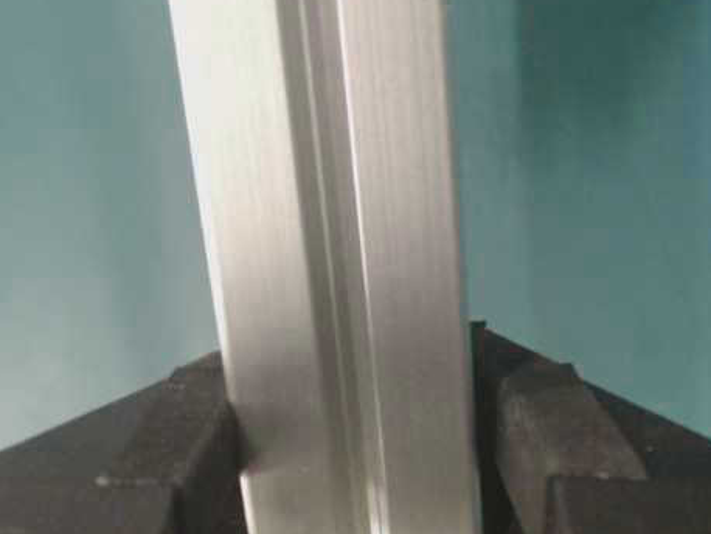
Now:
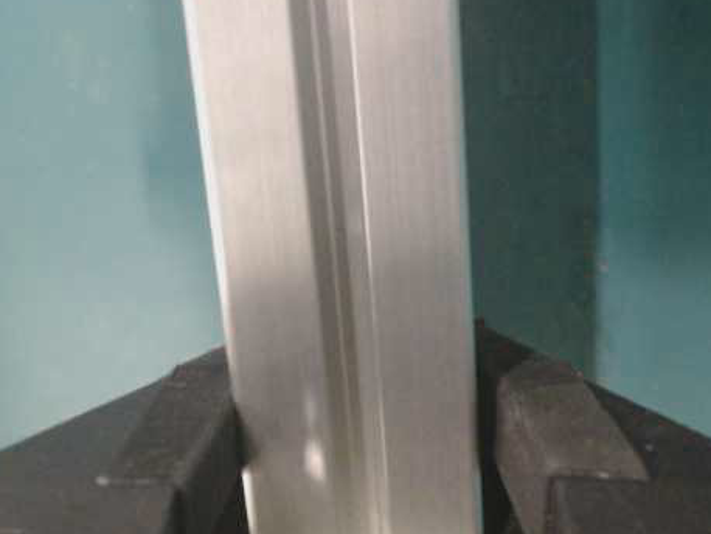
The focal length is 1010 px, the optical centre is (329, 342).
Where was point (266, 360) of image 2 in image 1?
moved
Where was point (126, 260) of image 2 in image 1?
hidden
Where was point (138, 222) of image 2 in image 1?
hidden
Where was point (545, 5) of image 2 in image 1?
out of view
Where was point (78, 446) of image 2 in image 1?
on the gripper
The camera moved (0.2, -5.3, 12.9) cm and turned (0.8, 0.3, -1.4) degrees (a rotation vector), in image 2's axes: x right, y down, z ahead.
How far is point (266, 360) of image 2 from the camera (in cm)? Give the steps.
Match in image 1: it moved, so can't triangulate
Estimated depth ≈ 11.9 cm
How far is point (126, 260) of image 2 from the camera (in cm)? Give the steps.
Match in image 1: hidden, so can't triangulate
Estimated depth ≈ 18.6 cm
